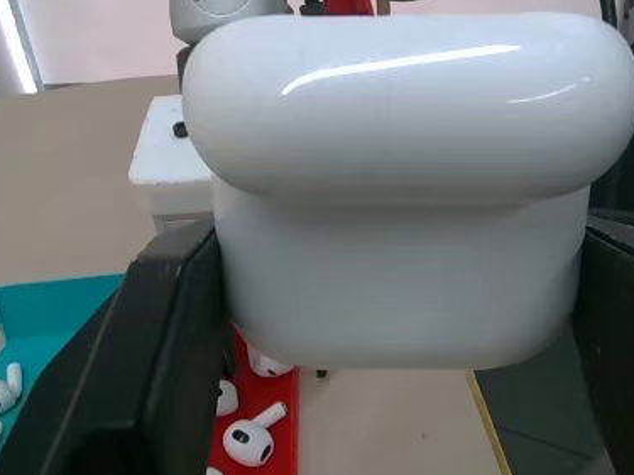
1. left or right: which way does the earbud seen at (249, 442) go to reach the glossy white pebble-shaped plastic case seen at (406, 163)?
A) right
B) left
A
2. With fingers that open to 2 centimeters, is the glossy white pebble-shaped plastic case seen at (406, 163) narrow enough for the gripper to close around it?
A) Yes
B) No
B
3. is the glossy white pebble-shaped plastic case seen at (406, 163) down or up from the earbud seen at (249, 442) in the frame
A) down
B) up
B
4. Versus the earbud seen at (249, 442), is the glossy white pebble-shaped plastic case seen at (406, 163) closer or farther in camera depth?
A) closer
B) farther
A
